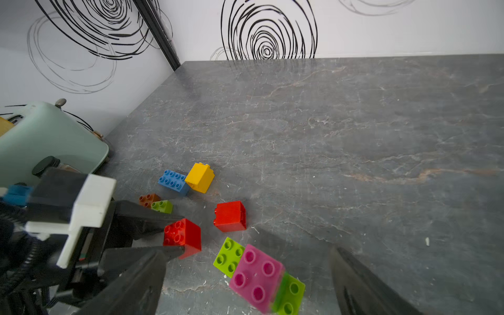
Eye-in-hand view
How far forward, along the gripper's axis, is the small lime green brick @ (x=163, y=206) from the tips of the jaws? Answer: 18.0 centimetres
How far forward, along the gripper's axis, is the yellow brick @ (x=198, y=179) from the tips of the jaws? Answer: 19.9 centimetres
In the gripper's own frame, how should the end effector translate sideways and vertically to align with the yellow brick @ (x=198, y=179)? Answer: 8.8 centimetres left and 8.5 centimetres down
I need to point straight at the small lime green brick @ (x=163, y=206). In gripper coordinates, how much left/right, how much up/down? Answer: 15.0 centimetres left and 12.5 centimetres down
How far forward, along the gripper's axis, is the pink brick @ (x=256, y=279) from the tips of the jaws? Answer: 1.6 centimetres
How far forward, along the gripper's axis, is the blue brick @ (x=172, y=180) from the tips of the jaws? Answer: 21.8 centimetres
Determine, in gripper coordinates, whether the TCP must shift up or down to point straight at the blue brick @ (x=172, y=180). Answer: Down
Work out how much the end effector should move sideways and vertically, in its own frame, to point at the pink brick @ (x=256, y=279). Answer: 0.6 centimetres right and 4.6 centimetres down
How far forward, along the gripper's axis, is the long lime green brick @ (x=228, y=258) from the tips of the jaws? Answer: 6.7 centimetres
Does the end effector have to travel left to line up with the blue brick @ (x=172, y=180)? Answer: Yes
